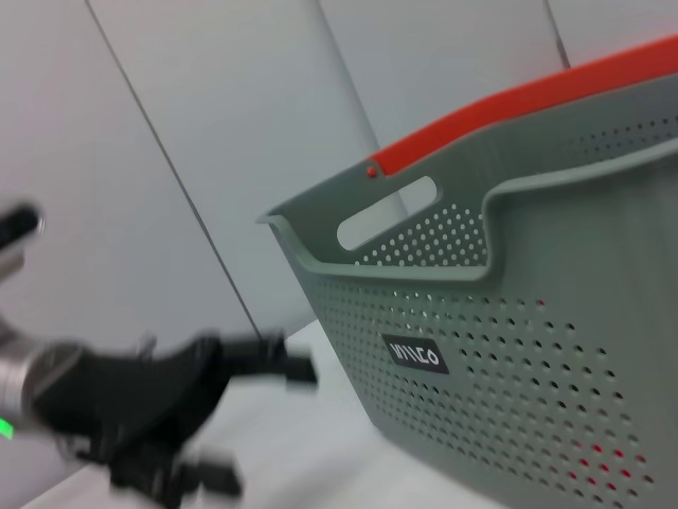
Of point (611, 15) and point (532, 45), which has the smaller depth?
Point (611, 15).
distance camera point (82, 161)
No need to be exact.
About 76 cm.
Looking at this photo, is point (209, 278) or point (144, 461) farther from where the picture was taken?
Point (209, 278).
